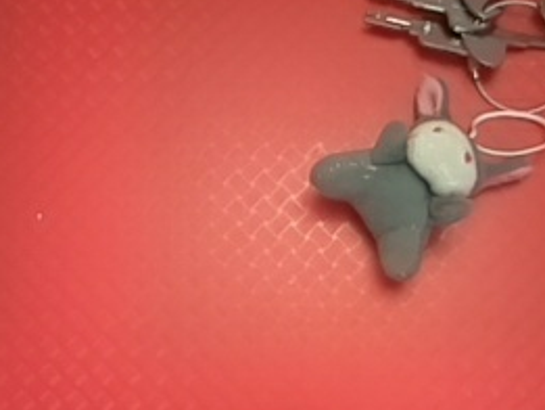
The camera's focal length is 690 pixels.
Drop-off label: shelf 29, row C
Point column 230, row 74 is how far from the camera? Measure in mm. 324mm
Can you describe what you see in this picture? A small gray animal figure with pink ears and a white face lies on a red textured surface, attached by a ring to some metal keys.
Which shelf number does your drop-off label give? Shelf 29
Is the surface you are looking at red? Yes, it's red.
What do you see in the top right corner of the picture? There are some metal keys on a ring.
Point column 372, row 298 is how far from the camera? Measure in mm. 296mm
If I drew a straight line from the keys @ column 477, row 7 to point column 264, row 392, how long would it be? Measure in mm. 196mm
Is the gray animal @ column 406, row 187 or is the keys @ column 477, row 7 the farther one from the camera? The keys
